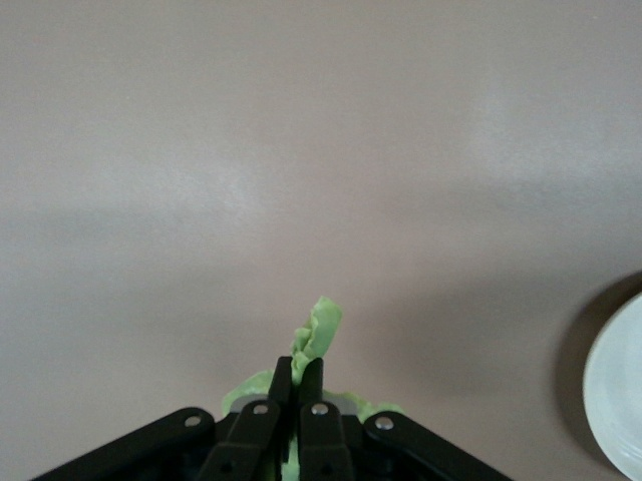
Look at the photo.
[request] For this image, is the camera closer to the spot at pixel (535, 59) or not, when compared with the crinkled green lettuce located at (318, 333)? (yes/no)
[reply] no
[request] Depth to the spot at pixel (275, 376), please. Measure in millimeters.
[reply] Looking through the camera, the spot at pixel (275, 376) is about 142 mm away.
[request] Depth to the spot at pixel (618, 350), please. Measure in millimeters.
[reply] The range from the camera to the spot at pixel (618, 350) is 323 mm.
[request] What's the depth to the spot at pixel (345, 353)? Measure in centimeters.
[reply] The spot at pixel (345, 353) sits 35.4 cm from the camera.
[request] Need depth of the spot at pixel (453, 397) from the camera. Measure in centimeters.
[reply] The estimated depth of the spot at pixel (453, 397) from the camera is 35.1 cm.
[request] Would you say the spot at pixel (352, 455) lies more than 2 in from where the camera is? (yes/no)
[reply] yes
